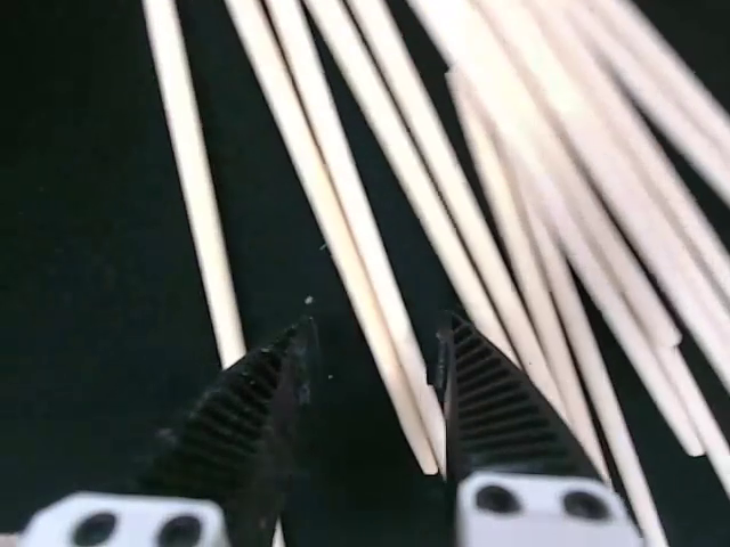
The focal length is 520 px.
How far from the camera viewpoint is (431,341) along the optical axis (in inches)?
5.34

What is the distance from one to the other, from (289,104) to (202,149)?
0.022 m

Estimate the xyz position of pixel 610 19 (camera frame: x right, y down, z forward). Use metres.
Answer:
(0.057, -0.056, 0.118)

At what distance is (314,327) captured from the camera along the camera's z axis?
0.422 ft

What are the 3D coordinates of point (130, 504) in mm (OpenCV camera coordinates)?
(-33, 34, 74)

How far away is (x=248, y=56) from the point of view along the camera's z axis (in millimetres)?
111

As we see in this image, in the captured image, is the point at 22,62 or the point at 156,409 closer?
the point at 22,62

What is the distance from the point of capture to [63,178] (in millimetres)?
114

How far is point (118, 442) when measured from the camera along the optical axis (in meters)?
0.133

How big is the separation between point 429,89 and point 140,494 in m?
0.097

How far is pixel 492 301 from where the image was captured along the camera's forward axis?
135mm

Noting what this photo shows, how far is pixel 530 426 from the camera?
0.306ft

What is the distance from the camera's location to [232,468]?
86mm

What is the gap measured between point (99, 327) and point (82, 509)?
59 millimetres

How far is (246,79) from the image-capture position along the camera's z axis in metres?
0.112

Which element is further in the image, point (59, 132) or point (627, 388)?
point (627, 388)

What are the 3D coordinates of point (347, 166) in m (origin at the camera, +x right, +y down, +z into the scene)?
(-0.003, -0.023, 0.120)

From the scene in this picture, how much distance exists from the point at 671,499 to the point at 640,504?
0.039 feet

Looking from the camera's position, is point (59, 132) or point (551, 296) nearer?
point (59, 132)

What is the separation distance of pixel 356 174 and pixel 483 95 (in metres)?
0.034

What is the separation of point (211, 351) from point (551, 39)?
0.108m
